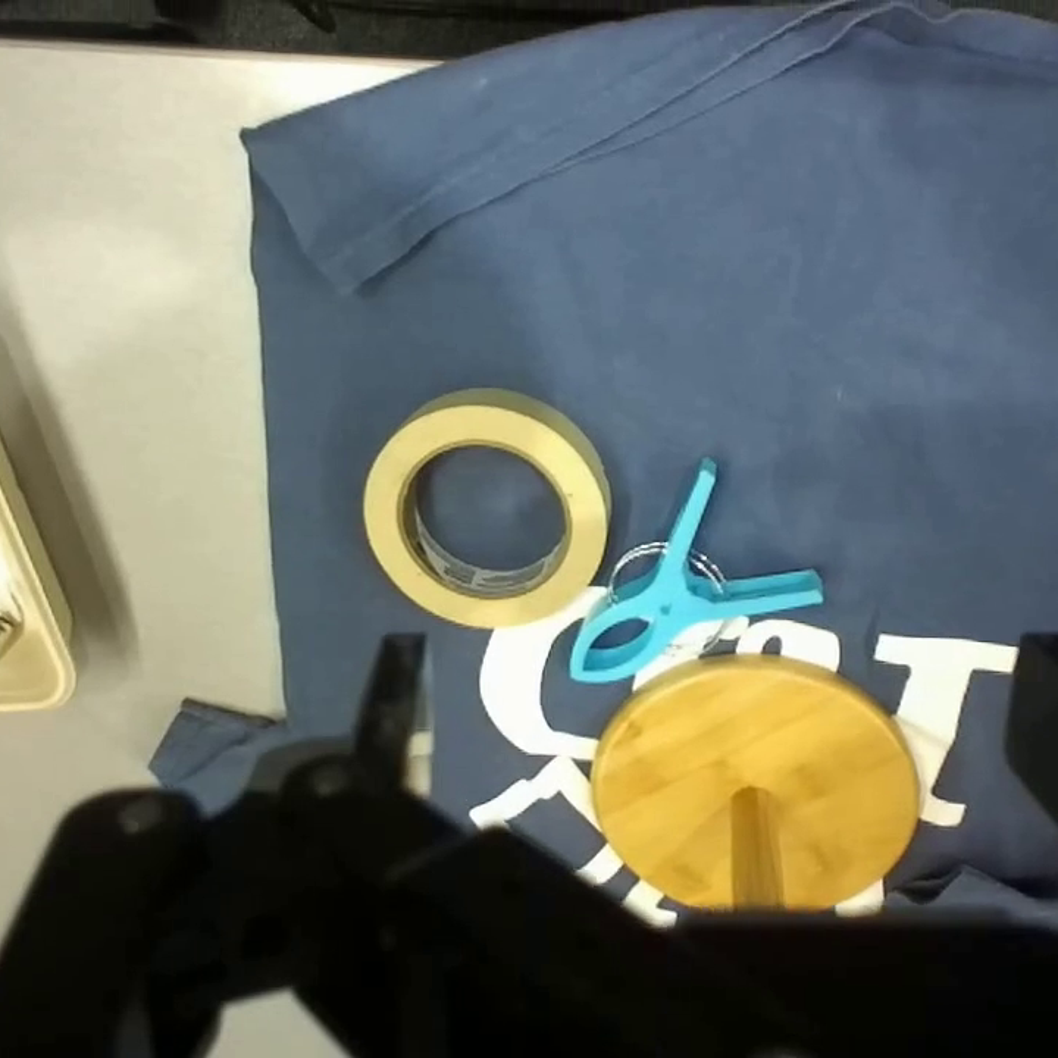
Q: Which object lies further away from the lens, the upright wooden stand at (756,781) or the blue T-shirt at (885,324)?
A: The upright wooden stand
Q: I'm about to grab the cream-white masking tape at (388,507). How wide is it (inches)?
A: 4.5 inches
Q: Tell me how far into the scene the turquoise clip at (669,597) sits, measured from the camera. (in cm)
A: 49.3 centimetres
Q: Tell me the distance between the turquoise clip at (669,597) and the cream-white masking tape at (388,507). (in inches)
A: 5.4 inches
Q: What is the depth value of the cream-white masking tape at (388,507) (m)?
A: 0.504 metres
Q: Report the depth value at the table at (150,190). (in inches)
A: 18.5 inches
